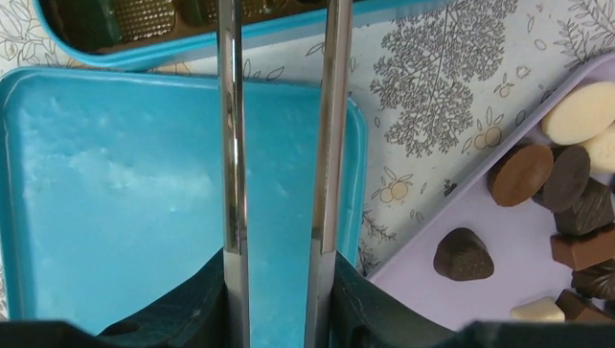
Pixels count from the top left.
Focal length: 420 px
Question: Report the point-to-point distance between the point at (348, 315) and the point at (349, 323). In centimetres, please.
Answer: 0.4 centimetres.

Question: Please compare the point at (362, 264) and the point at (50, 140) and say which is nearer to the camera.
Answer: The point at (50, 140).

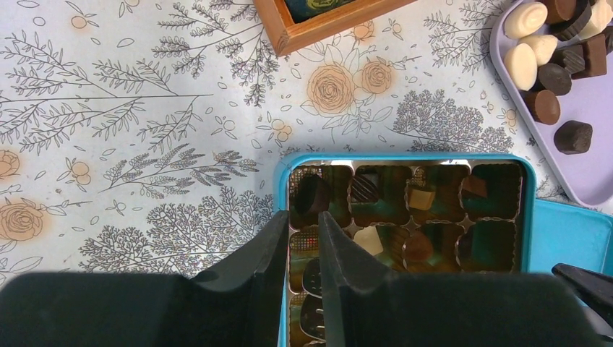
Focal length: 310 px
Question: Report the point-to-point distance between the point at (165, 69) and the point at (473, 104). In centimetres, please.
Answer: 25.7 centimetres.

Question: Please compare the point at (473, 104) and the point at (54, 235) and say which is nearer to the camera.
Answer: The point at (54, 235).

